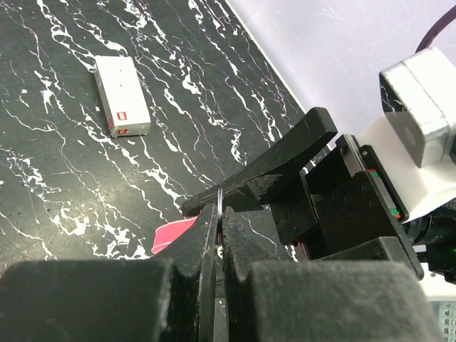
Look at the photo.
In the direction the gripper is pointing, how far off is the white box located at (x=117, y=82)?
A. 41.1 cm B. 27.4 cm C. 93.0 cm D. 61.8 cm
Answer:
B
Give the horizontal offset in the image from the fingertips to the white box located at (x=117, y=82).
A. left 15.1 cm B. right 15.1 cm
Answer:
A
